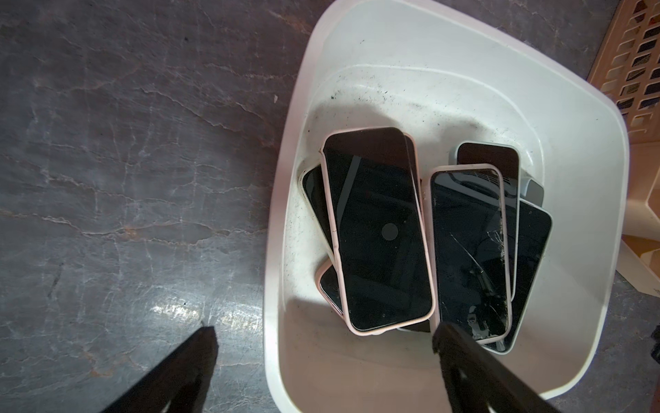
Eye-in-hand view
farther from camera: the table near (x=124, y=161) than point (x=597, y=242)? No
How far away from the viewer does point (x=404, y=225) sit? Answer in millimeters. About 188 millimeters
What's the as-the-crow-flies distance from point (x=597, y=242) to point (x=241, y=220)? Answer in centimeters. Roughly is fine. About 38 centimeters
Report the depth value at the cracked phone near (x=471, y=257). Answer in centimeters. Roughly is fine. About 21 centimeters
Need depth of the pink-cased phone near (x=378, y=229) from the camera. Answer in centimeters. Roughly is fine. About 18 centimeters
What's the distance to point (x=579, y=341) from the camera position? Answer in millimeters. About 251 millimeters
